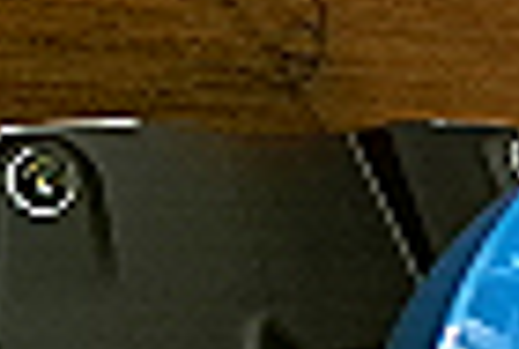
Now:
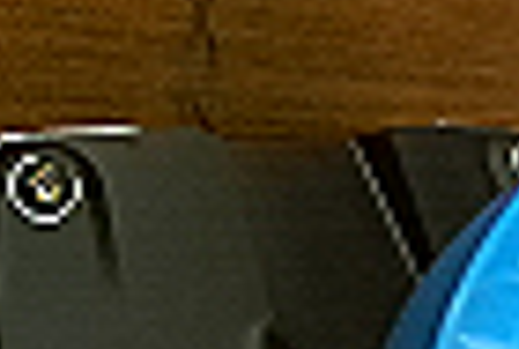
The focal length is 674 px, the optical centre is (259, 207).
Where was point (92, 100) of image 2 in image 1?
hidden
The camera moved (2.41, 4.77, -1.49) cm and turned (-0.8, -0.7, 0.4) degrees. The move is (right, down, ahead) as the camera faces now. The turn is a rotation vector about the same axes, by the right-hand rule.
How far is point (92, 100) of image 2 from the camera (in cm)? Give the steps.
In image 1: hidden, so can't triangulate
Estimated depth ~ 86.7 cm
